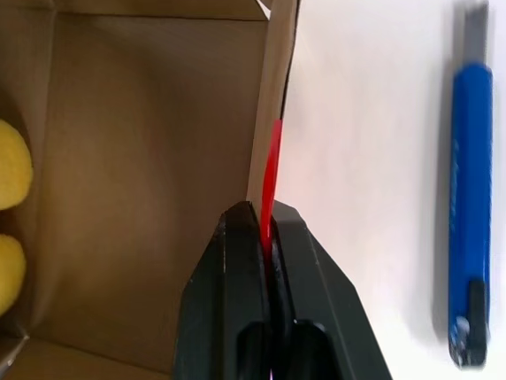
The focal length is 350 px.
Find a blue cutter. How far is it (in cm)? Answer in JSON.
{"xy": [470, 208], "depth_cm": 13.6}
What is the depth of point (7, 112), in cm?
16.0
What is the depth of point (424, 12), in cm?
14.9
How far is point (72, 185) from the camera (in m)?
0.16
